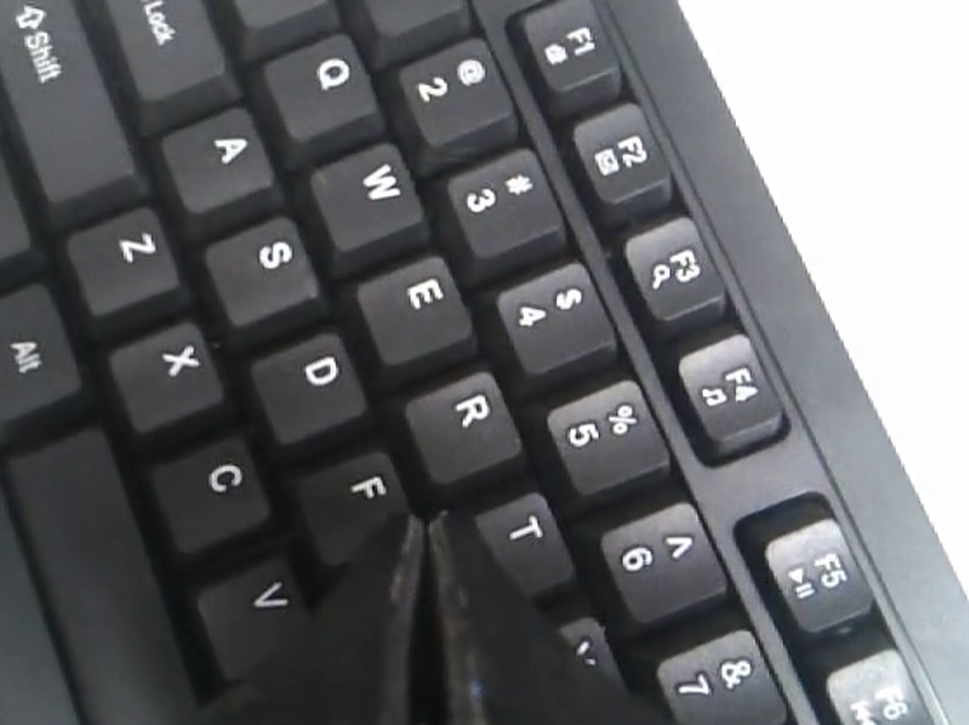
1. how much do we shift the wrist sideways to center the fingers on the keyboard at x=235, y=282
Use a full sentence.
The side-to-side move that centers the gripper on the keyboard is 28 millimetres to the left.
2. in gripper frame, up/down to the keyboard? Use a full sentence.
The TCP, moving up or down in the tool frame to center on the keyboard, needs to go 42 millimetres up.
